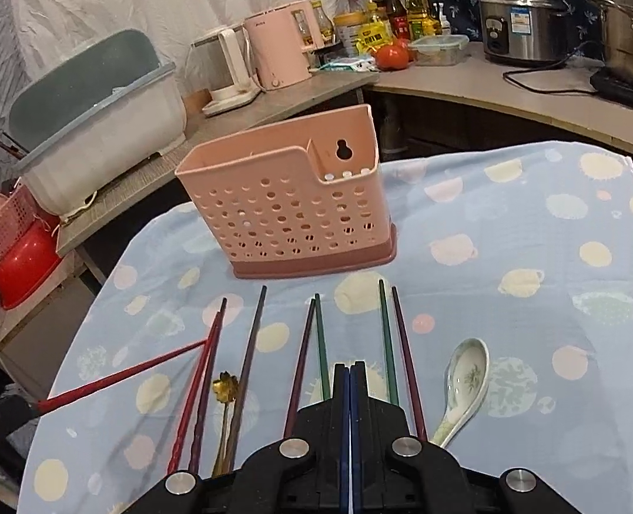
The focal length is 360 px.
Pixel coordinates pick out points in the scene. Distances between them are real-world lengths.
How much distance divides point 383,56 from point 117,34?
0.687 meters

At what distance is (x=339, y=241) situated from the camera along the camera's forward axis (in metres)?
0.350

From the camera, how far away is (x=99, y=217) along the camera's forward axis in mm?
593

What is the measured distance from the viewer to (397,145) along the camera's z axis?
1.036m

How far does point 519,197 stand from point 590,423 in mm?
263

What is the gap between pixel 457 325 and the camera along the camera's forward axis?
0.916ft

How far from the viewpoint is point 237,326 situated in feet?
1.179

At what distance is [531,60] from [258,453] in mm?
1014

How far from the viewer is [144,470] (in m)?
0.257

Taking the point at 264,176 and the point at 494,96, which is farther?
the point at 494,96

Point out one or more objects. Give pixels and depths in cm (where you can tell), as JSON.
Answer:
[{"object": "red basin", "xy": [25, 261]}, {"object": "large plastic bin", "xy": [101, 126], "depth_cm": 60.7}, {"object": "small gold spoon", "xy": [225, 385], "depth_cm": 29.9}, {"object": "pink perforated holder", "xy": [289, 202], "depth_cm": 32.2}, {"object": "rice cooker", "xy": [518, 20], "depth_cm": 65.9}, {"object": "curved counter", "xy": [553, 102], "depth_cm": 54.4}]

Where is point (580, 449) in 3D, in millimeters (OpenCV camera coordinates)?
(171, 124, 166)

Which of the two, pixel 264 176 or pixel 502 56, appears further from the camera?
pixel 502 56

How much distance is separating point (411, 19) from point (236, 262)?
1.035m

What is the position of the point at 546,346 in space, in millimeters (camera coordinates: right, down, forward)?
(176, 67, 233)

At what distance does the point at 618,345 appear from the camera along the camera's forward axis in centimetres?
20.5

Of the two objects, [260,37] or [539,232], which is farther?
[260,37]

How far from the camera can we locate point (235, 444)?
0.850 ft
